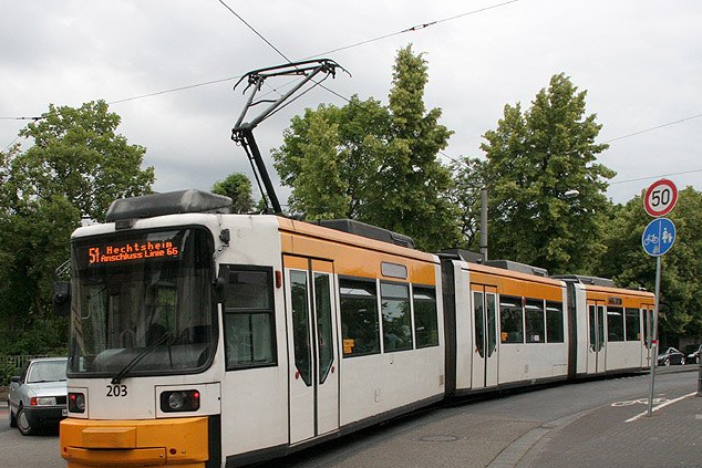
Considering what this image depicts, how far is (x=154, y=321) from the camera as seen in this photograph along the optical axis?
8309mm

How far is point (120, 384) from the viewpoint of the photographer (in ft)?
26.7

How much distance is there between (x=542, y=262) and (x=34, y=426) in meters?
23.9

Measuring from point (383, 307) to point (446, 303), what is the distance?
12.3 ft

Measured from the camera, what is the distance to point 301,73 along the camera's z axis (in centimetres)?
1460

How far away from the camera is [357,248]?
11.5m

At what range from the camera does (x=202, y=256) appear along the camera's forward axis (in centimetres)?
841

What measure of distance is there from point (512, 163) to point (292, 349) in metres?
27.6

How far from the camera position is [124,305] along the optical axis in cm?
839

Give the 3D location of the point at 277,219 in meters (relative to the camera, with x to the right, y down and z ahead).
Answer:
(-0.83, -0.16, 9.37)

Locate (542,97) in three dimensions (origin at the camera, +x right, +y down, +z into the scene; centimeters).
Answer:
(790, -563, 3565)

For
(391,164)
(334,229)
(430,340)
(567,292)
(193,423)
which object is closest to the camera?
(193,423)

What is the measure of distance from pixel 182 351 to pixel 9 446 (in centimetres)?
668

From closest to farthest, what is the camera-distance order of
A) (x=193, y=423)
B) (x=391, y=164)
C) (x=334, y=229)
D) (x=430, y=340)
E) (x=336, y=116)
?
1. (x=193, y=423)
2. (x=334, y=229)
3. (x=430, y=340)
4. (x=391, y=164)
5. (x=336, y=116)

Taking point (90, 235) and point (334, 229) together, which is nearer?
point (90, 235)

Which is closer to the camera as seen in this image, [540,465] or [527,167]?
[540,465]

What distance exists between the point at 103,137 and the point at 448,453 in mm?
27276

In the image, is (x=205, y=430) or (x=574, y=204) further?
(x=574, y=204)

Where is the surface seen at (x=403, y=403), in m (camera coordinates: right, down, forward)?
(0.80, 2.59, 12.80)

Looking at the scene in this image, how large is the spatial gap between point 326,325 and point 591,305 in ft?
49.8

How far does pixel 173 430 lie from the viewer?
25.9 ft

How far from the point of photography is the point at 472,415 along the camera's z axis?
46.6ft

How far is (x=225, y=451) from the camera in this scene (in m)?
8.25
